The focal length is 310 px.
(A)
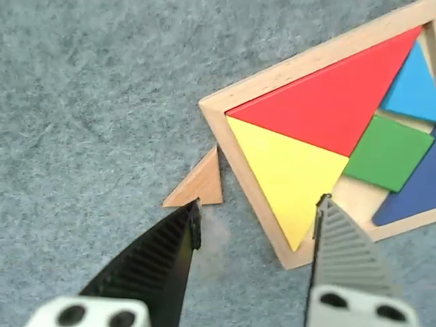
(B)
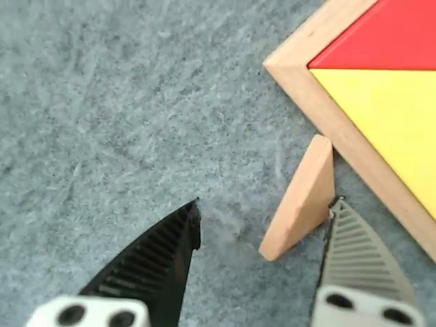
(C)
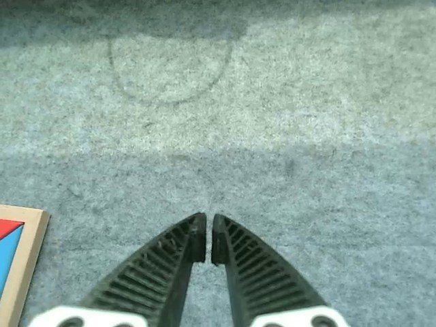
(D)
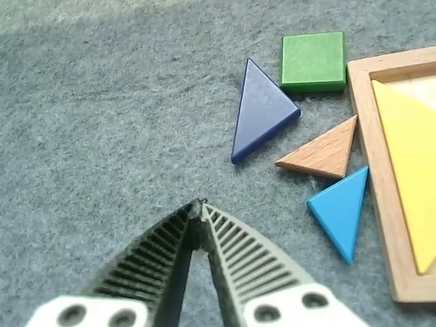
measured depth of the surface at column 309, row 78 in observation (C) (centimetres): 22.0
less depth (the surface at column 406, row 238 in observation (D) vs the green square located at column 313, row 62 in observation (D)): surface at column 406, row 238 in observation (D)
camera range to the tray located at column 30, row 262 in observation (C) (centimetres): 18.7
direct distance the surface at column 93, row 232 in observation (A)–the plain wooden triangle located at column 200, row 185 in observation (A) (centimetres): 7.9
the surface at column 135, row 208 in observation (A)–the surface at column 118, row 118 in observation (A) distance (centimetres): 5.5
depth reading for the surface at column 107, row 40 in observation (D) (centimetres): 22.7
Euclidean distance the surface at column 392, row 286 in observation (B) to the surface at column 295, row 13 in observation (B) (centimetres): 8.4
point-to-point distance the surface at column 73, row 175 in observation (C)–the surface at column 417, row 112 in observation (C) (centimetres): 23.5
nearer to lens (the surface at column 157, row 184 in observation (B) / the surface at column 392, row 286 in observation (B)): surface at column 392, row 286 in observation (B)
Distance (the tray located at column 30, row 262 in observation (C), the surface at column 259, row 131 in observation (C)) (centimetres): 16.5
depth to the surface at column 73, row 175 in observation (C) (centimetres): 21.1
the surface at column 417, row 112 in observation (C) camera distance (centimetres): 20.4
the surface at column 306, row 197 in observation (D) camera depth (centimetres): 15.7
